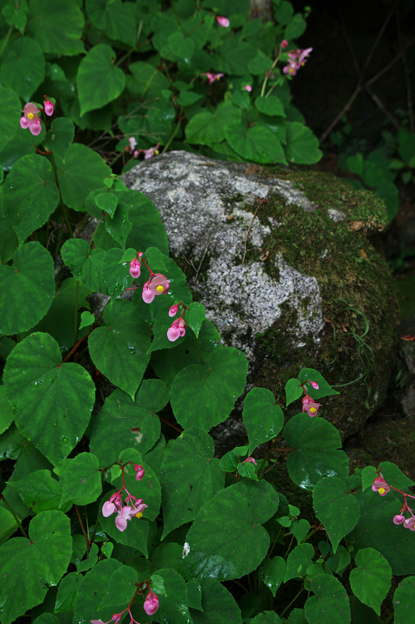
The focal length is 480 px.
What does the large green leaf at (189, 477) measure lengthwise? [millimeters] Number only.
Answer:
115
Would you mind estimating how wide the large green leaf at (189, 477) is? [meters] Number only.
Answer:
0.065
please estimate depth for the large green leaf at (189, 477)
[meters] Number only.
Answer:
0.483
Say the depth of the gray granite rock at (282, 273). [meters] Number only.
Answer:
0.589
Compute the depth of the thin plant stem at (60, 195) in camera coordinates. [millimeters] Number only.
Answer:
583
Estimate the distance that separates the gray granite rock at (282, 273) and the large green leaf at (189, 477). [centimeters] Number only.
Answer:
26.5
